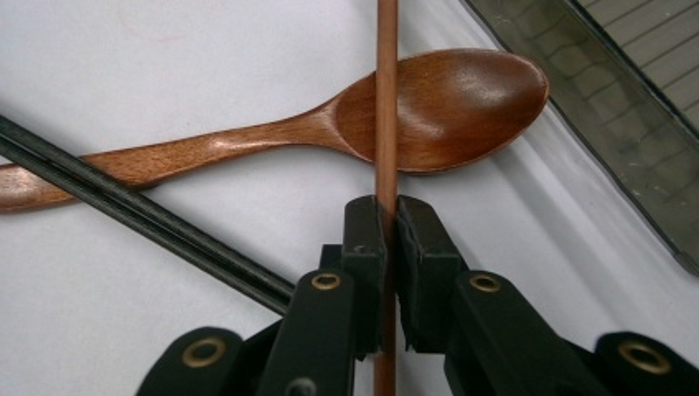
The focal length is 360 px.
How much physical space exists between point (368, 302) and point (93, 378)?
0.09m

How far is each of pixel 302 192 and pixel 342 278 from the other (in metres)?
0.06

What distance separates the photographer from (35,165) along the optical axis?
111 millimetres

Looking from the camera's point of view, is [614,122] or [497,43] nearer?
[614,122]

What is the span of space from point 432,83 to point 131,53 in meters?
0.11

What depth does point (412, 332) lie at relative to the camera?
0.243 ft

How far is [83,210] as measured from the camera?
0.386ft

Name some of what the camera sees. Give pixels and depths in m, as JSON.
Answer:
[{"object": "wooden spoon", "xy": [445, 99], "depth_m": 0.115}, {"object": "thin brown chopstick", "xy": [384, 99], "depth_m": 0.102}]

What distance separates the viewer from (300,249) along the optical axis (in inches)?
4.42

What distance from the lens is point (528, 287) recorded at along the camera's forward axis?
109 millimetres

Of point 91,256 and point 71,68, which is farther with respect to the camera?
point 71,68

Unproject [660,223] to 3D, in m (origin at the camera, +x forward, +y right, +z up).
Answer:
(0.111, 0.097, -0.008)

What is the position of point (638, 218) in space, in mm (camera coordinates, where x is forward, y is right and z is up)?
(116, 94, -7)

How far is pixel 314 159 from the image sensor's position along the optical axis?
0.401 ft

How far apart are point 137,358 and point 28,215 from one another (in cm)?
6.2

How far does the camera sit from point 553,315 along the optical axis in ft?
0.35

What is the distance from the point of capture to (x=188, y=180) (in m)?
0.12

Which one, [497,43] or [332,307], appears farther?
[497,43]
